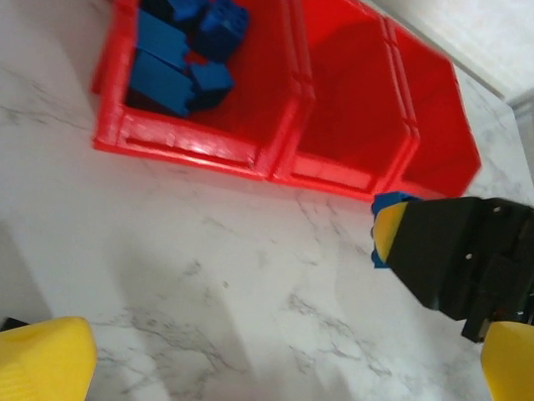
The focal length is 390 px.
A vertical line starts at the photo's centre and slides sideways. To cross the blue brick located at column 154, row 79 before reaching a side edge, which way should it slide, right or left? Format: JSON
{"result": "left"}
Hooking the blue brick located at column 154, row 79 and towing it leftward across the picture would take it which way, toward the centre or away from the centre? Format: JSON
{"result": "away from the centre"}
